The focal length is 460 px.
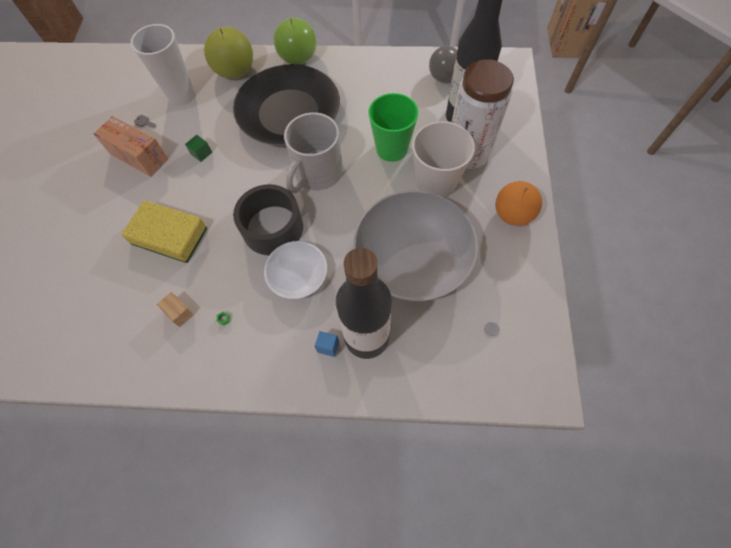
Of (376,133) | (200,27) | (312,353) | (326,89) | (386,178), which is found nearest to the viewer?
(312,353)

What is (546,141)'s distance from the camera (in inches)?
64.98

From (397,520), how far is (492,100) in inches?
40.88

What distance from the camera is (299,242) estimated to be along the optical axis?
646 millimetres

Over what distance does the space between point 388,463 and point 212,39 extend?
3.483 ft

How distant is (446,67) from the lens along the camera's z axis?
0.750 metres

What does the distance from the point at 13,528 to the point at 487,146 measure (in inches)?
58.28

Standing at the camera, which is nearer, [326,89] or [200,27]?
[326,89]

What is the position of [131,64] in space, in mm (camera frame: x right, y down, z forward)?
(-429, -384, 834)

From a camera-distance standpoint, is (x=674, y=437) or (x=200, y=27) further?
(x=200, y=27)

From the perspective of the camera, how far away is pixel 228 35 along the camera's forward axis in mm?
751

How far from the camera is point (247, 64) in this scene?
30.61 inches

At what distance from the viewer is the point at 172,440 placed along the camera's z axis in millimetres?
1263

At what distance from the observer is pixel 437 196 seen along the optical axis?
0.645 m

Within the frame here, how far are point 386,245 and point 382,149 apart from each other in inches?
6.12

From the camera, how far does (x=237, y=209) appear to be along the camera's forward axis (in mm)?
643

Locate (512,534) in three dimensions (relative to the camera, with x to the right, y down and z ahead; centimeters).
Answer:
(37.0, 65.8, 114.9)

